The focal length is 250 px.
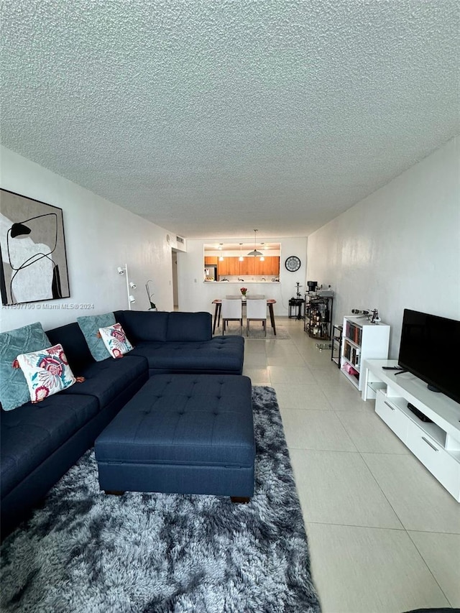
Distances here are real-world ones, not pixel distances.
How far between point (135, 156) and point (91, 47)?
113cm

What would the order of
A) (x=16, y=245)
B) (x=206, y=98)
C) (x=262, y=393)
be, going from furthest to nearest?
1. (x=262, y=393)
2. (x=16, y=245)
3. (x=206, y=98)

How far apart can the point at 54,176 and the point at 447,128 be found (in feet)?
11.5

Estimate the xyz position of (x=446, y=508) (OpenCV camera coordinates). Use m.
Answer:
(1.23, 1.15, 1.42)

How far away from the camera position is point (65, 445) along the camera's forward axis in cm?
159

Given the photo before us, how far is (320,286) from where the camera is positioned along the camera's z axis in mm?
5645

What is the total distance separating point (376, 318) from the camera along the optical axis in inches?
118

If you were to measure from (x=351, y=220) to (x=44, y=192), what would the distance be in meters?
4.07

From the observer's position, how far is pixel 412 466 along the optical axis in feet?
5.73

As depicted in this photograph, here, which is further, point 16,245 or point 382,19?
point 16,245

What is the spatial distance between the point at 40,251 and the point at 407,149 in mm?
3431

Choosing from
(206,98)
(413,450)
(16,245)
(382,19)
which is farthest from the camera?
(16,245)

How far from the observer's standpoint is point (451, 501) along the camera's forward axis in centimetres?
147

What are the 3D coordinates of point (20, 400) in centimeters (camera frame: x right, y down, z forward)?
(-142, 64, 169)

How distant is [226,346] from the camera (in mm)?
3182

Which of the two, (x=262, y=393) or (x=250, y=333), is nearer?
(x=262, y=393)

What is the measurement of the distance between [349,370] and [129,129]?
3415mm

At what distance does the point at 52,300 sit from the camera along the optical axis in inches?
102

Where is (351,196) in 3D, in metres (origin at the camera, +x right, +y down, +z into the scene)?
(1.66, -1.50, 3.41)

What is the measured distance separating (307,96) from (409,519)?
245cm

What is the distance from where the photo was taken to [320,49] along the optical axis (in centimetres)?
117

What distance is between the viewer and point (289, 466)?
67.8 inches

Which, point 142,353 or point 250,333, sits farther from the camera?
point 250,333
